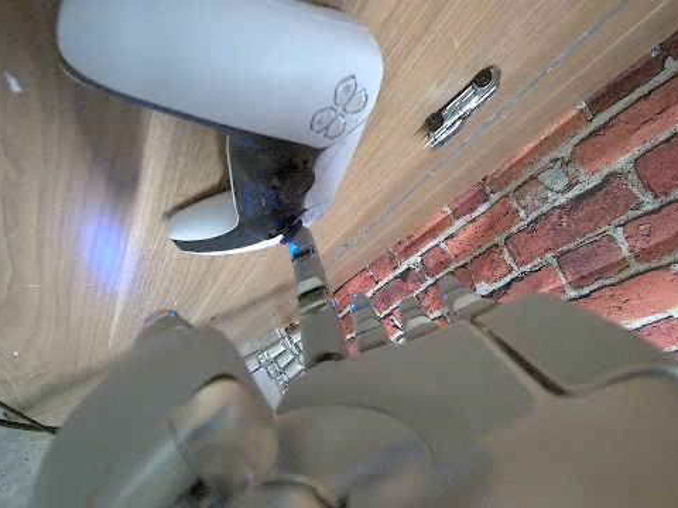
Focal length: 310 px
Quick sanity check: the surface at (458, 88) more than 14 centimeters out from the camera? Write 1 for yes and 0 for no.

1

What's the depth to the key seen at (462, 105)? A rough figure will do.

approx. 27 centimeters

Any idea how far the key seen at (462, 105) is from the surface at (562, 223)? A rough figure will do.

approx. 39 centimeters

